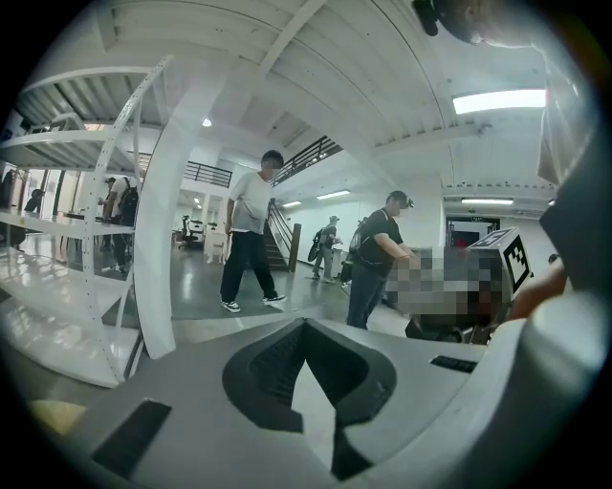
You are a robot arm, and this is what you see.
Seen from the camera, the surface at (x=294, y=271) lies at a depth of 12.3 ft.
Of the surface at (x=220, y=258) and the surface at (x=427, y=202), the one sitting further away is the surface at (x=220, y=258).
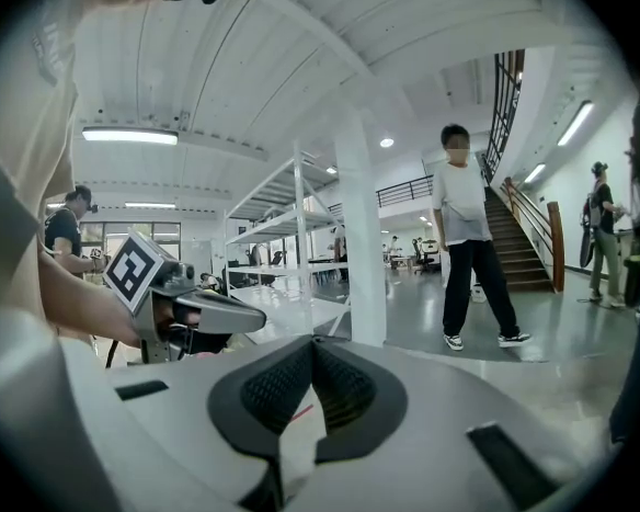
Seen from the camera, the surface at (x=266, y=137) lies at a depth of 6.7 ft.
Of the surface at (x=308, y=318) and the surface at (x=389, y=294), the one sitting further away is the surface at (x=389, y=294).
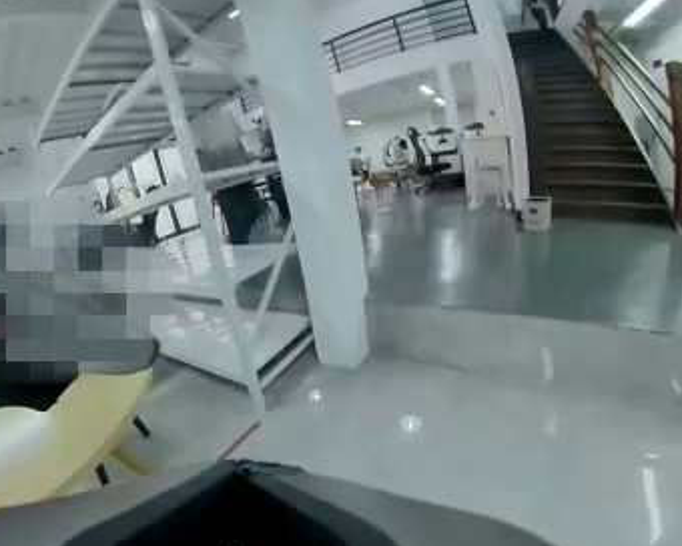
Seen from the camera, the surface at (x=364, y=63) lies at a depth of 19.9 ft.
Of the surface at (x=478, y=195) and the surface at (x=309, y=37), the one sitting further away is the surface at (x=478, y=195).
